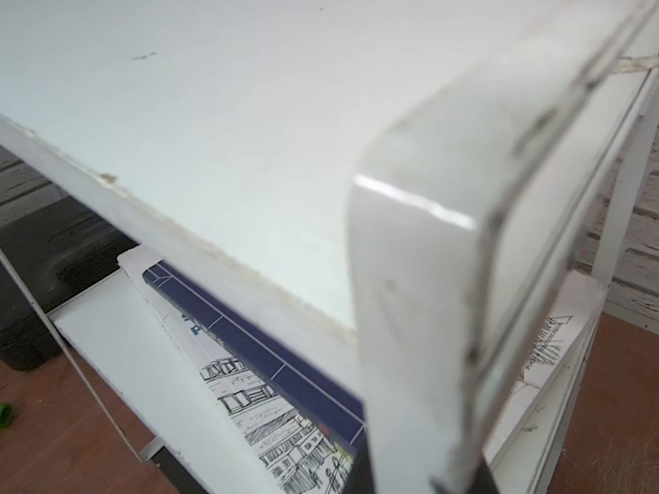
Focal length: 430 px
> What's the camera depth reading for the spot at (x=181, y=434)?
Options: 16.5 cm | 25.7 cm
25.7 cm
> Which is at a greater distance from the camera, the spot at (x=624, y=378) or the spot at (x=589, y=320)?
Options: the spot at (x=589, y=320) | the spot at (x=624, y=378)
the spot at (x=624, y=378)
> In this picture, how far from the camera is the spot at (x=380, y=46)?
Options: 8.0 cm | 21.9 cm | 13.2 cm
13.2 cm
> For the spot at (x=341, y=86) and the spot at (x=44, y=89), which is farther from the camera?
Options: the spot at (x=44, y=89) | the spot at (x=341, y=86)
the spot at (x=44, y=89)
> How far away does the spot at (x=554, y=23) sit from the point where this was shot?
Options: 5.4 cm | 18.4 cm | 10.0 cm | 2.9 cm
5.4 cm
